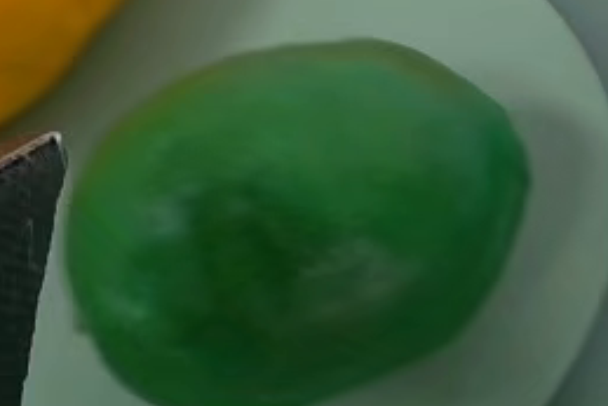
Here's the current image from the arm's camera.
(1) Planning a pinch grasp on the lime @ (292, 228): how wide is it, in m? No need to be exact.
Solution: I'd put it at 0.07 metres.
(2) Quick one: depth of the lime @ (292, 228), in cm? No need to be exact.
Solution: Approximately 12 centimetres.
